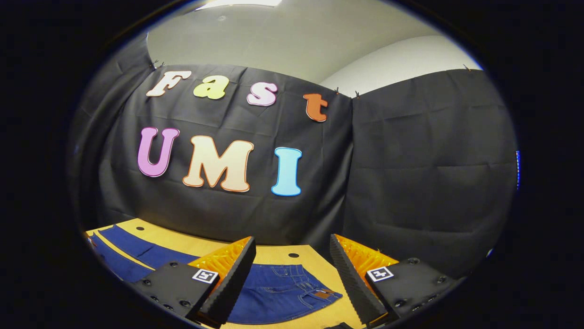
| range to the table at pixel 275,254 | 0.567 m |
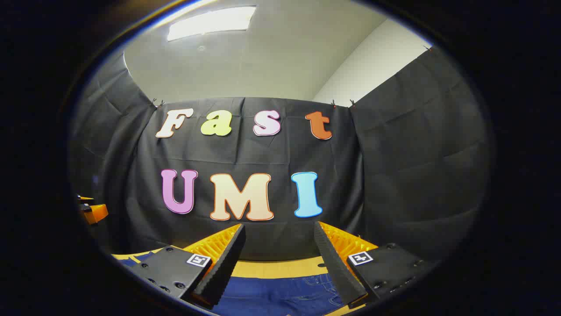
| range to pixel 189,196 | 0.601 m |
